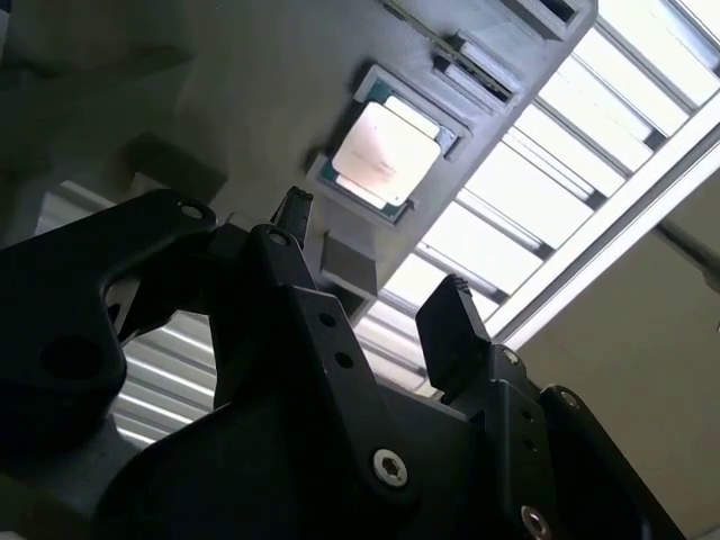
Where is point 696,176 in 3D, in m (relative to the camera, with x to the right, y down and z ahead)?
(0.184, -0.051, 0.240)

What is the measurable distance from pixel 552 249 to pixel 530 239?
0.054ft

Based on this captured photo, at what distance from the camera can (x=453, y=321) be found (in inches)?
5.50

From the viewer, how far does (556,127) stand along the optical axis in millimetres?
228

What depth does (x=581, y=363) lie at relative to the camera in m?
1.36

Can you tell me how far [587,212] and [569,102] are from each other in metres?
0.07

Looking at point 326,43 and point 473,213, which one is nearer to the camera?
point 326,43

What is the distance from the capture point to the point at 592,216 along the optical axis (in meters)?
0.26

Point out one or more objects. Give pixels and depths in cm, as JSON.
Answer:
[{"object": "cpu", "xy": [387, 152], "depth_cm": 21.1}]

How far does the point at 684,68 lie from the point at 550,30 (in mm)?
87

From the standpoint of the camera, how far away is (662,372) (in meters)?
1.40

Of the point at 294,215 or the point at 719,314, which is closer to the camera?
the point at 294,215

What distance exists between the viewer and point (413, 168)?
0.22m

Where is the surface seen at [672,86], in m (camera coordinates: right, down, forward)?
(0.155, -0.091, 0.218)

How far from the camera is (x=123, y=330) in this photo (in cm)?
8.7

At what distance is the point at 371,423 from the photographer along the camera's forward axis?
68mm

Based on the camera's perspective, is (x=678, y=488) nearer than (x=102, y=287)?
No

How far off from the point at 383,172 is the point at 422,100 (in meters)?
0.04
